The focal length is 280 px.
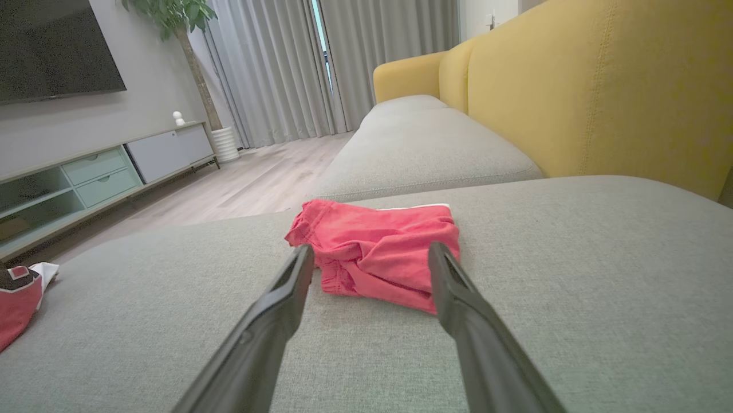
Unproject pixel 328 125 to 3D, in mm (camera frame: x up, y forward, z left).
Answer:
(1348, 3651, 498)

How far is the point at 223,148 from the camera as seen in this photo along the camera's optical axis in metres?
3.121

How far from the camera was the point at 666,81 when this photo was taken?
1.431ft

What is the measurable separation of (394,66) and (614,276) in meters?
2.747

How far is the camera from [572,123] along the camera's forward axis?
536 mm

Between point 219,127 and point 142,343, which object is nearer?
point 142,343

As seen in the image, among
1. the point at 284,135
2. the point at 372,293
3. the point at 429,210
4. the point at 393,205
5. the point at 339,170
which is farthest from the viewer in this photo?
the point at 284,135

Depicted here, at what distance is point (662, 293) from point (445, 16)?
144.37 inches

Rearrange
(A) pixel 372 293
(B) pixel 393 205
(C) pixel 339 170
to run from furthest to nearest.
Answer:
1. (C) pixel 339 170
2. (B) pixel 393 205
3. (A) pixel 372 293

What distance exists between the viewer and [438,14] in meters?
2.964

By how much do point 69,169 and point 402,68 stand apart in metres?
2.521

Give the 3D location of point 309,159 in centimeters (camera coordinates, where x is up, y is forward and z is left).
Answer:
(64.6, 259.6, 52.7)

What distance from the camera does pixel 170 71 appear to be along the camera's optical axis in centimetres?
281.5

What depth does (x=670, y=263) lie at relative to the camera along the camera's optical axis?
0.759ft

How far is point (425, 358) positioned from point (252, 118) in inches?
162.73

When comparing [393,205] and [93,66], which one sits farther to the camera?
[93,66]

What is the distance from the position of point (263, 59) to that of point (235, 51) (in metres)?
0.362

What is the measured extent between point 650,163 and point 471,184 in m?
0.316

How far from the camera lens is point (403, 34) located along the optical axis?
3.094 meters

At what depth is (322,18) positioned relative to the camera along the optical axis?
3.116 metres

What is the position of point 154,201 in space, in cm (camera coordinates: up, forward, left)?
(23.3, 228.1, 174.3)

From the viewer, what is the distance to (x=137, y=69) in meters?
2.454

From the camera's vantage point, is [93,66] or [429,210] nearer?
[429,210]
